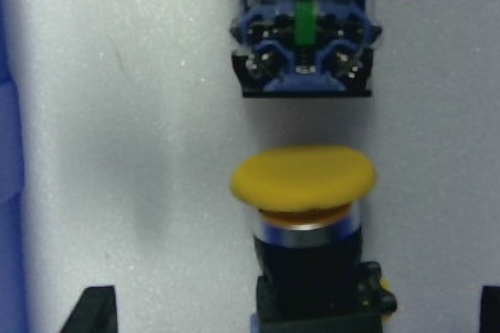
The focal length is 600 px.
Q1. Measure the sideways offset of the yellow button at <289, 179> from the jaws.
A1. Close to 0.4 cm left.

